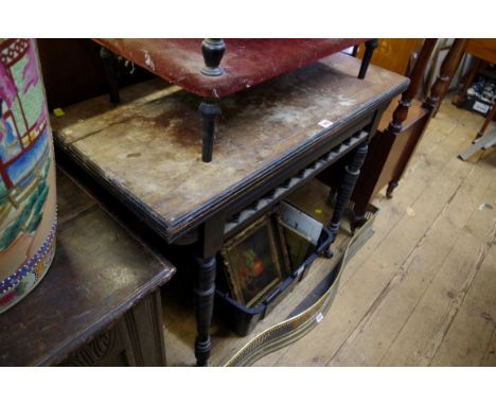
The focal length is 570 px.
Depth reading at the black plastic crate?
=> 1.85 m
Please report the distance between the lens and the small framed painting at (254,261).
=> 1.99 m
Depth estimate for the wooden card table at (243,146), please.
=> 1.44 m
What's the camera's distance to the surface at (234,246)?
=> 1.90 m
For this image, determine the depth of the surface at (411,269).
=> 2.37 m
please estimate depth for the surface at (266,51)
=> 1.40 m
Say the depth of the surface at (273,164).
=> 1.40 m
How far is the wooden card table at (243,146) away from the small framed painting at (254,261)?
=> 0.65 m
